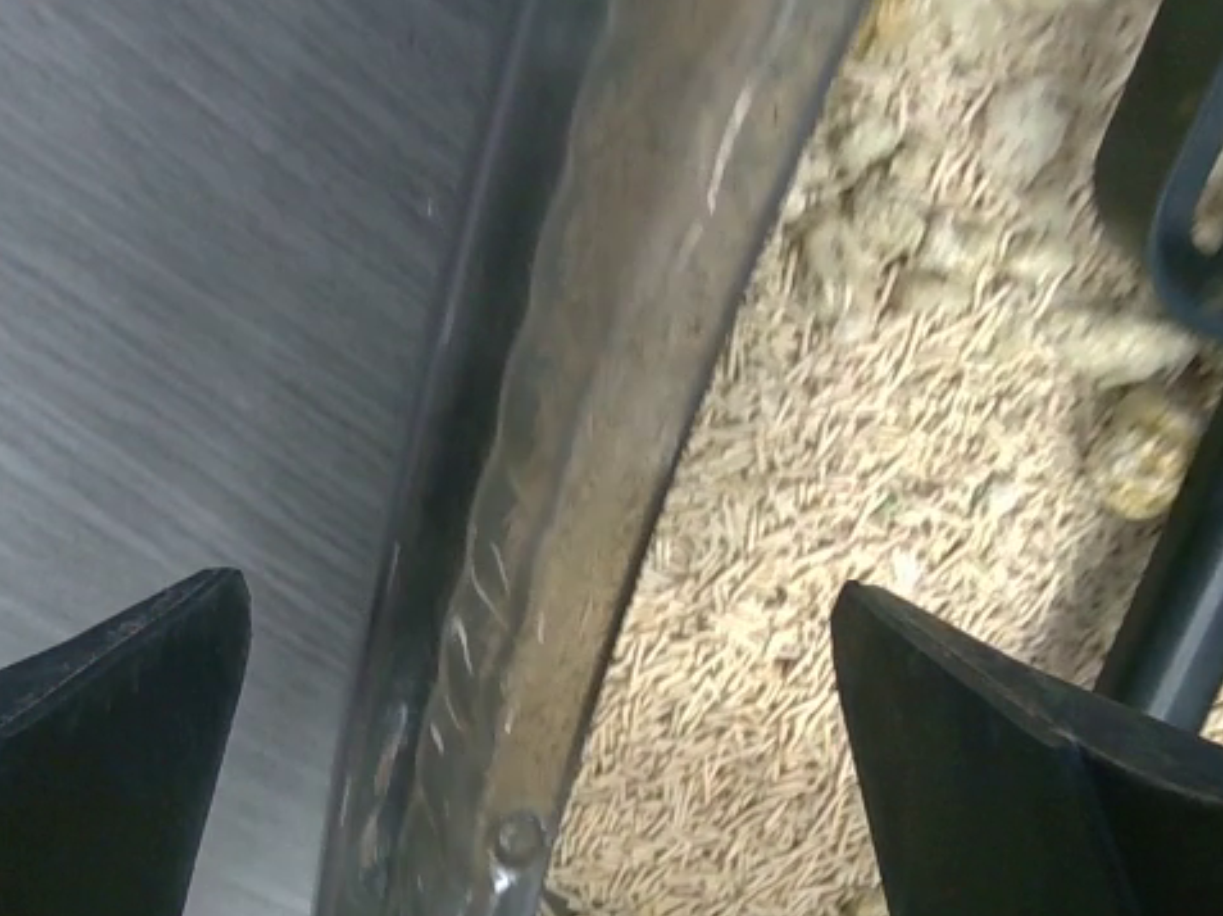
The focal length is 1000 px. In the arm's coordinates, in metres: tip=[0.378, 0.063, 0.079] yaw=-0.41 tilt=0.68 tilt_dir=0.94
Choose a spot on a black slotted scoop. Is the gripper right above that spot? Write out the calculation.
Black slotted scoop: at (1185, 193)
Where the gripper would land: (536, 595)
Offset right in the picture: about 0.106 m
Offset up in the picture: about 0.060 m
Picture right, in the arm's axes = (cos(yaw), sin(yaw)) = (cos(-0.41), sin(-0.41)) = (0.917, -0.399)
Picture up, in the arm's axes = (-sin(yaw), cos(yaw)) = (0.399, 0.917)
Move = offset right * picture right + offset up * picture up = 0.106 * (0.917, -0.399) + 0.060 * (0.399, 0.917) = (0.121, 0.013) m
New position = tip + move = (0.378, 0.063) + (0.121, 0.013) = (0.499, 0.076) m
Length of the move = sqrt(0.121^2 + 0.013^2) = 0.122 m
Lined up (within 0.02 m)? 0.122 >= 0.02, so no
